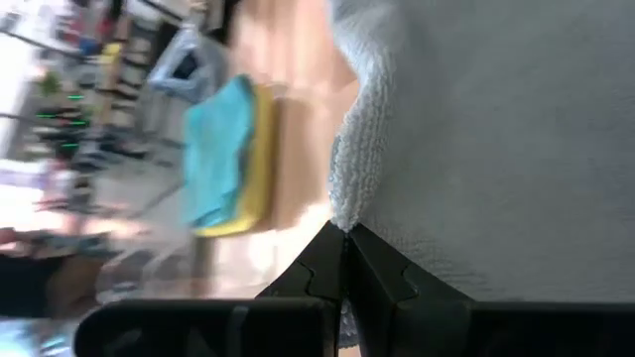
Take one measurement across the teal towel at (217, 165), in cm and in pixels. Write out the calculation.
Actual size ≈ 14.5 cm
Edges: (215, 224), (220, 89)
Apparent size = √((220 - 215)² + (224 - 89)²) = 135 px
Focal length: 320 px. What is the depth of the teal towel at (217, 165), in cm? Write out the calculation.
Distance from the camera = focal length × actual size / apparent size = 320 × 14.5 / 135 = 34.4 cm
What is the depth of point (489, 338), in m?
0.04
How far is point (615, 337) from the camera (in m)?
0.04
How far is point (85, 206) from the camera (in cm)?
314.9
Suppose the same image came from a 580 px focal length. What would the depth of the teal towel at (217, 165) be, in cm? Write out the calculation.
Distance from the camera = focal length × actual size / apparent size = 580 × 14.5 / 135 = 62.3 cm
